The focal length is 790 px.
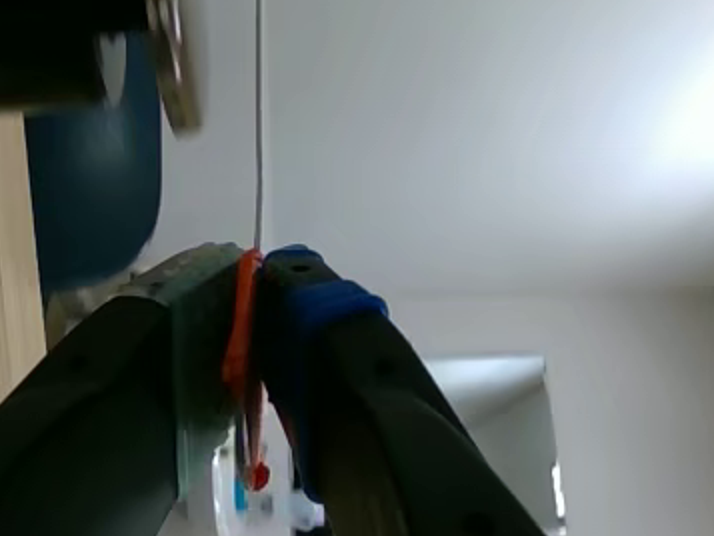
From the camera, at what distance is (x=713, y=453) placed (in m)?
2.684

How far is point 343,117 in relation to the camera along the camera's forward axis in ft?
5.541

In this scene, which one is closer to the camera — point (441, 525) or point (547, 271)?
point (441, 525)

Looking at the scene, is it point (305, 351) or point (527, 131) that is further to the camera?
point (527, 131)

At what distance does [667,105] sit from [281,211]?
98.3 centimetres

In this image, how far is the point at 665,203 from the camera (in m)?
2.162

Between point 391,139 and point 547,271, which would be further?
point 547,271

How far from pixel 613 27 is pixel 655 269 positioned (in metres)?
1.361

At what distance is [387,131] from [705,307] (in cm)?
167.0

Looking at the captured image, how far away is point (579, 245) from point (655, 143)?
0.590 meters

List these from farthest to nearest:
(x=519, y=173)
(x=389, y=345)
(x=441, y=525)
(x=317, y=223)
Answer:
(x=317, y=223) → (x=519, y=173) → (x=389, y=345) → (x=441, y=525)

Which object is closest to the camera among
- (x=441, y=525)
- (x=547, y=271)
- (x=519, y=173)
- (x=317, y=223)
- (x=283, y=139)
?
(x=441, y=525)

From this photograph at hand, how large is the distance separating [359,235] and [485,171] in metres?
0.471

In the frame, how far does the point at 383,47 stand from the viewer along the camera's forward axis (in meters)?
1.474

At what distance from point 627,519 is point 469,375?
0.695 metres

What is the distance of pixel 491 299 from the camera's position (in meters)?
2.821

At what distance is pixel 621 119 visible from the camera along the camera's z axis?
174.9cm

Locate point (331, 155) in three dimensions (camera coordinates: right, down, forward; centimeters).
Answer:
(-6.2, -26.6, 183.7)

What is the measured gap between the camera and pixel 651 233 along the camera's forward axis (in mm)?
2336

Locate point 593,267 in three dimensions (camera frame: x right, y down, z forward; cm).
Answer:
(77.0, -0.4, 258.5)

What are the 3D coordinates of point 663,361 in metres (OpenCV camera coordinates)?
(1.070, 0.325, 2.777)

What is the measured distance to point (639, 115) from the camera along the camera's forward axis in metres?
1.734

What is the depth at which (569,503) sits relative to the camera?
103.33 inches
